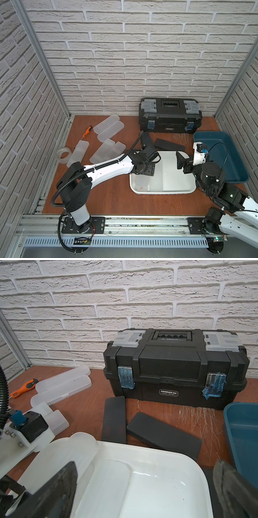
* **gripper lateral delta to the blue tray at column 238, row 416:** right by 10 inches
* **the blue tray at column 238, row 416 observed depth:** 16 inches
